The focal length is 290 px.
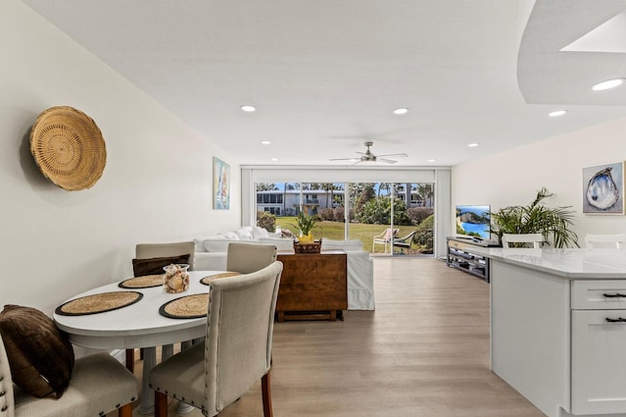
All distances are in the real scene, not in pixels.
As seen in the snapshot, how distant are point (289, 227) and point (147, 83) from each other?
549 cm

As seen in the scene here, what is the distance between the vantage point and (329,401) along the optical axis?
190 centimetres

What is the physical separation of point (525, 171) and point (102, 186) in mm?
5980

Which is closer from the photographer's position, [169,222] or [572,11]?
[572,11]

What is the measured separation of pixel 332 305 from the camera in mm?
3264

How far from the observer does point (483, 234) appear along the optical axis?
230 inches

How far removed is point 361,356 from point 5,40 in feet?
10.0

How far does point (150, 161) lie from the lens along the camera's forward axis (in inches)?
114

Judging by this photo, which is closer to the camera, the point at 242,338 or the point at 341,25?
the point at 242,338

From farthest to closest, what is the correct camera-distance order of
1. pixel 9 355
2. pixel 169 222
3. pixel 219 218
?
pixel 219 218 > pixel 169 222 > pixel 9 355

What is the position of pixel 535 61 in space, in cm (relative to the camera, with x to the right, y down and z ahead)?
(126, -83, 167)

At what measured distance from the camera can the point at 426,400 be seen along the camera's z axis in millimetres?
1910

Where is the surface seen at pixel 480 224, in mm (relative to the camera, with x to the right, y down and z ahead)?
(3388, 318, 5959)

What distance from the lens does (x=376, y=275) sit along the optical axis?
5.49 metres

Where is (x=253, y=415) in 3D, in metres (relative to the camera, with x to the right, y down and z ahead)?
(-0.36, 1.25, 1.77)

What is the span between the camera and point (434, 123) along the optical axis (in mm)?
3788

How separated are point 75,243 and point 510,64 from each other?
336cm

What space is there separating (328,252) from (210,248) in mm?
1456

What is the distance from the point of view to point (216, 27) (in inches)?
70.6

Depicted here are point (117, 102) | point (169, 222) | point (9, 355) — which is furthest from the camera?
point (169, 222)

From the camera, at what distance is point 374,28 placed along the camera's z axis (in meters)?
1.80

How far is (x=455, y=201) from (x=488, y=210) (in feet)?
5.58
